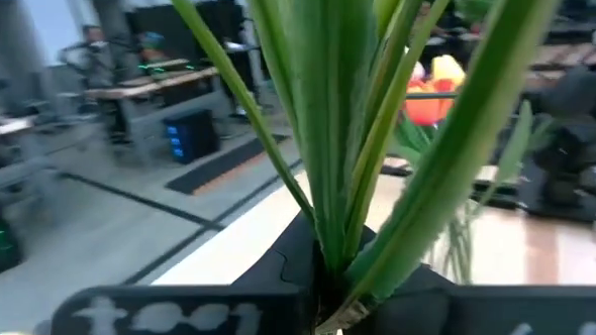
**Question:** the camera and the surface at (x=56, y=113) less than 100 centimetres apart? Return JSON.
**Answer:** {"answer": false}

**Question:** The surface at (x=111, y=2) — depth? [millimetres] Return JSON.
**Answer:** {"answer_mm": 3368}

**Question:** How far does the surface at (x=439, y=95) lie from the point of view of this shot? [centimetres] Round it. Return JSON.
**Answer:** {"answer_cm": 28}

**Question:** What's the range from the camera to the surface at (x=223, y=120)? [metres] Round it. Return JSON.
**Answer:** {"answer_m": 3.81}

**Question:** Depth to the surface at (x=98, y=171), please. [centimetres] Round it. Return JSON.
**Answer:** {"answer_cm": 333}

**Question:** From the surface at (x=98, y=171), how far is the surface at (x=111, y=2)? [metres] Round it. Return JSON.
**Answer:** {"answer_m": 1.77}

